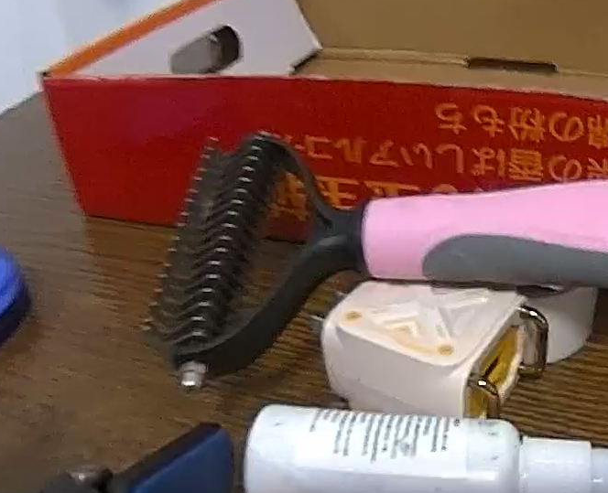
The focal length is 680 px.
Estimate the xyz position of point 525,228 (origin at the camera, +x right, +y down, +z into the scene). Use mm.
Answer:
(53, -5, 159)

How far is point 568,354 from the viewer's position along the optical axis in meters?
0.191

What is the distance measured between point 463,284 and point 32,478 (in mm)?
139

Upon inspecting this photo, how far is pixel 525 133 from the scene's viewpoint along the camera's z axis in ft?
0.648

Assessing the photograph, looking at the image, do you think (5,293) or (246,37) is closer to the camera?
(5,293)

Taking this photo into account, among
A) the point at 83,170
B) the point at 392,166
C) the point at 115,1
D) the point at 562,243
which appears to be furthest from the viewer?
the point at 115,1

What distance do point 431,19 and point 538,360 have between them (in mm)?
299

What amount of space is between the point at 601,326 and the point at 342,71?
0.936ft

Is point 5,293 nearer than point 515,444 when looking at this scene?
No

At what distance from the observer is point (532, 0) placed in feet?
1.250

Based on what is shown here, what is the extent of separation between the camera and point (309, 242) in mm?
182

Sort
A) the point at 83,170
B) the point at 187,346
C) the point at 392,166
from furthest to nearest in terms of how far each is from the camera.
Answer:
the point at 83,170 → the point at 392,166 → the point at 187,346

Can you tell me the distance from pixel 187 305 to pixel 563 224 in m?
0.100

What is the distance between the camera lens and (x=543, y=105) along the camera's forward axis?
19.0 cm

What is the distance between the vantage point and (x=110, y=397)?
0.692ft

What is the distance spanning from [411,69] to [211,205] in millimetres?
265

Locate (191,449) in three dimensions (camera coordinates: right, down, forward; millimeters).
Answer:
(-21, 35, 117)

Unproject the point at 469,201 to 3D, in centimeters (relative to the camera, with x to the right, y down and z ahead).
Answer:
(4.1, -1.1, 16.8)

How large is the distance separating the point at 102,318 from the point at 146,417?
0.059 meters

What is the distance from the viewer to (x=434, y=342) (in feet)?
0.529

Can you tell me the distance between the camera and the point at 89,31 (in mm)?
752

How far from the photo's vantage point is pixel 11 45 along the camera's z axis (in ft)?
2.716

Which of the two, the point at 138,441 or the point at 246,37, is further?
the point at 246,37
